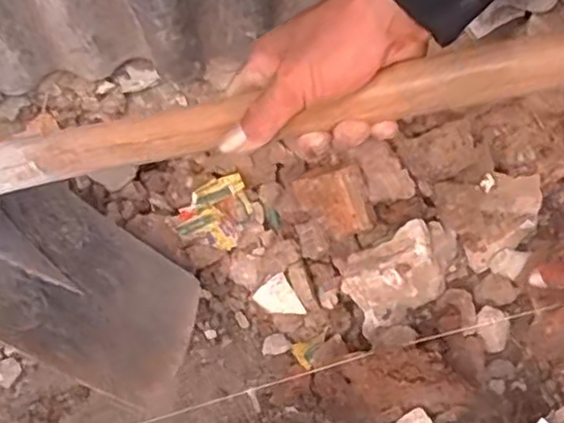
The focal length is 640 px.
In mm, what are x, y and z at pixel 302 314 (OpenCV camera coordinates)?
(26, 127, 774)

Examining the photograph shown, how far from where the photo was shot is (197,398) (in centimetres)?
74.3

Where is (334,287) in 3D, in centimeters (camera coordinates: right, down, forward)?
(6.5, 9.3, 76.4)

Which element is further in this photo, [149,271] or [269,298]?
[269,298]

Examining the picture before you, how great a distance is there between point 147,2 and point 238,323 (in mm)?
395

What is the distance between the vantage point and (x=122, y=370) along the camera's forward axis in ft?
1.911

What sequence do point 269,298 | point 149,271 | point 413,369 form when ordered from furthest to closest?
1. point 269,298
2. point 149,271
3. point 413,369

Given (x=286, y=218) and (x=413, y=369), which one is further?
(x=286, y=218)

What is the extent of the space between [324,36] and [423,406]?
1.312 ft

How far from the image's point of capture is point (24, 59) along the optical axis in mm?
606

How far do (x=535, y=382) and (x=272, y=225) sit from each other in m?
0.356

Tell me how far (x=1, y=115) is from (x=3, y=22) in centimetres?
10.3

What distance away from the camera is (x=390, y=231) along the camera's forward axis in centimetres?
75.3

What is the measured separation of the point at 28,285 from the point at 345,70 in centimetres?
36.5

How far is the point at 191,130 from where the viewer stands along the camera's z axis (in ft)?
1.383

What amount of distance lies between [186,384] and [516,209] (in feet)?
1.465

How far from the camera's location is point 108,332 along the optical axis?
1.959 ft

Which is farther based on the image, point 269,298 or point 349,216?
point 269,298

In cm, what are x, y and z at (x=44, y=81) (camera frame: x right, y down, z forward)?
(-23.2, -12.7, 64.9)

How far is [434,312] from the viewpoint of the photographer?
72.7 centimetres

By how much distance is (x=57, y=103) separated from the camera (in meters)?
0.664

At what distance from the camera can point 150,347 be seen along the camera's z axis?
0.611 m

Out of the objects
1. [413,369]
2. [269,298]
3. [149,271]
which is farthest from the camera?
[269,298]
